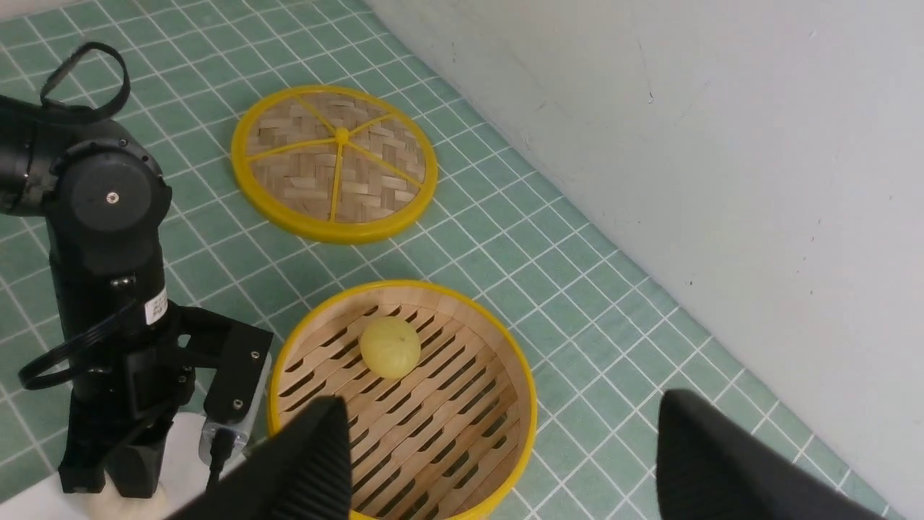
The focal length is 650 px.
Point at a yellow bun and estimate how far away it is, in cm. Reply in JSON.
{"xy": [390, 340], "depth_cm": 57.2}
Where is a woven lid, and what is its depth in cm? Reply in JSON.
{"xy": [332, 154], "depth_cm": 71.9}
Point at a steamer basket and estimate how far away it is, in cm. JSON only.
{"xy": [444, 421], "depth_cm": 57.9}
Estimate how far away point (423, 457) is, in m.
0.56
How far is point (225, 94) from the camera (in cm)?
78.1
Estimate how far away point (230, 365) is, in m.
0.42
